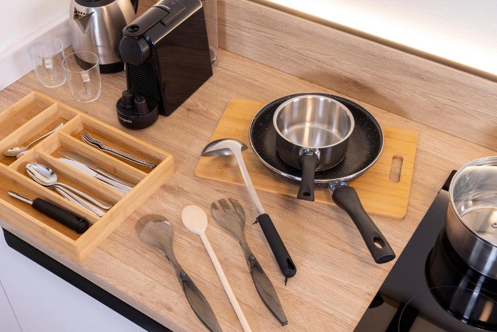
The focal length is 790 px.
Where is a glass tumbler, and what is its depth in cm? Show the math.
Location: (83, 75)
Endpoints: (77, 52), (89, 102)
Size in pixels = sqrt((89 - 77)^2 + (102 - 52)^2) = 51 px
Physical size: about 10.6 cm
Depth = focal length * physical size / size in pixels = 790 * 10.6 / 51 = 164.2 cm
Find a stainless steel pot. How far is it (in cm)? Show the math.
Location: (311, 136)
Endpoints: (305, 199), (316, 95)
Size in pixels = sqrt((316 - 305)^2 + (199 - 95)^2) = 105 px
Physical size: about 20.0 cm
Depth = focal length * physical size / size in pixels = 790 * 20.0 / 105 = 150.5 cm
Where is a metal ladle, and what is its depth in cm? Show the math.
Location: (262, 215)
Endpoints: (221, 139), (293, 274)
Size in pixels = sqrt((293 - 221)^2 + (274 - 139)^2) = 153 px
Physical size: about 26.7 cm
Depth = focal length * physical size / size in pixels = 790 * 26.7 / 153 = 137.9 cm
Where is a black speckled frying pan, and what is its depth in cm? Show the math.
Location: (333, 175)
Endpoints: (267, 104), (394, 253)
Size in pixels = sqrt((394 - 267)^2 + (253 - 104)^2) = 196 px
Physical size: about 36.2 cm
Depth = focal length * physical size / size in pixels = 790 * 36.2 / 196 = 145.9 cm
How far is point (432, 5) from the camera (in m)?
1.491
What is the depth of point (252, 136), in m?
1.499
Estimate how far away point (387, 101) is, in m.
1.600
